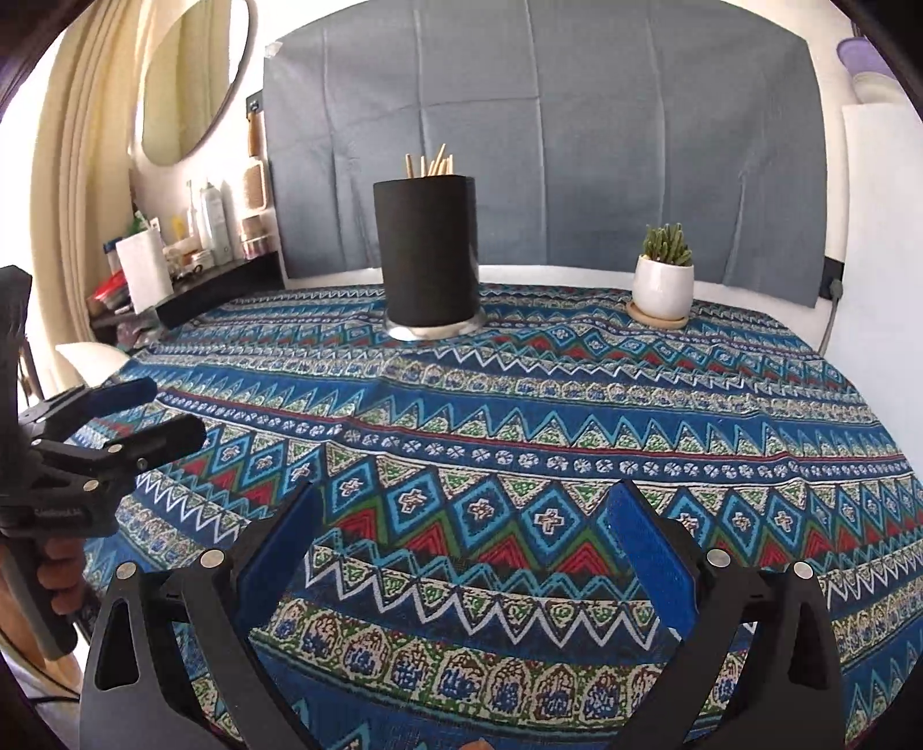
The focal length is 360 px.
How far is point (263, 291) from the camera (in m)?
0.696
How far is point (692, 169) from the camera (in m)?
0.416
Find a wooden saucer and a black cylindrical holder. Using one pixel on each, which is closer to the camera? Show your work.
Wooden saucer: at (633, 308), depth ≈ 39.6 cm
Black cylindrical holder: at (427, 220), depth ≈ 30.6 cm
Compare the depths: 30.6 < 39.6
Answer: black cylindrical holder
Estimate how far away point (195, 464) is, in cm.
20.2
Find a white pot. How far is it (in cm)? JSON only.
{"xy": [661, 290], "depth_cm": 34.7}
